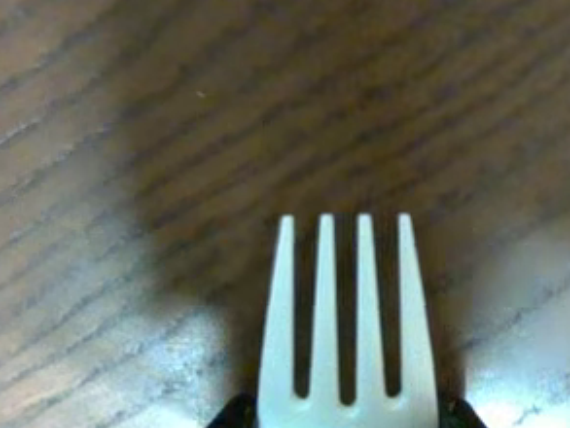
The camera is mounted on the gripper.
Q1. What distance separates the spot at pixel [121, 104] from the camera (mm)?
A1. 82 millimetres

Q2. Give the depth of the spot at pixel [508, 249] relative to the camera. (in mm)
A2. 83 millimetres

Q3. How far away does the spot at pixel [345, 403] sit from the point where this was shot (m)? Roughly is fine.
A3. 0.09 metres

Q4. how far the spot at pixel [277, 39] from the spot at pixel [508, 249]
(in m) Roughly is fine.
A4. 0.04 metres

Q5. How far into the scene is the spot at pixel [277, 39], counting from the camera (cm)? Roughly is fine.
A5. 8 centimetres

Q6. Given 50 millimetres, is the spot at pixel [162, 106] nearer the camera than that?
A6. no

